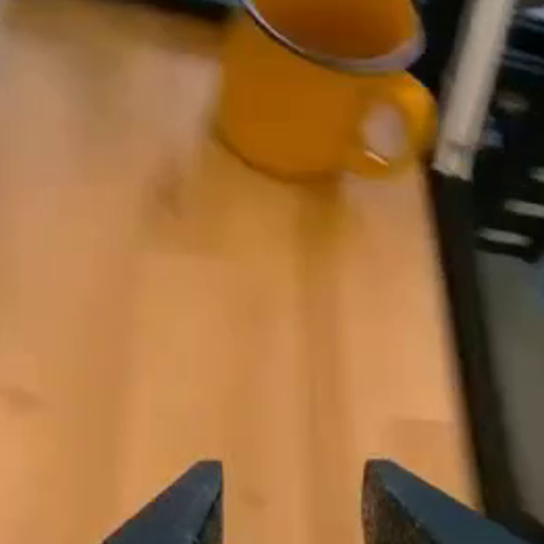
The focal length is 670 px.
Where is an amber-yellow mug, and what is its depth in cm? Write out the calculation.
Pixel: (308, 88)
Endpoints: (221, 83), (420, 83)
Size in the image = 420 − 221 = 199 px
True size ≈ 11.9 cm
Distance = focal length × true size / size in the image = 670 × 11.9 / 199 = 40.1 cm
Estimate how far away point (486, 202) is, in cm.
64.4
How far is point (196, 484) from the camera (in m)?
0.094
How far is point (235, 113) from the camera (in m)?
0.417
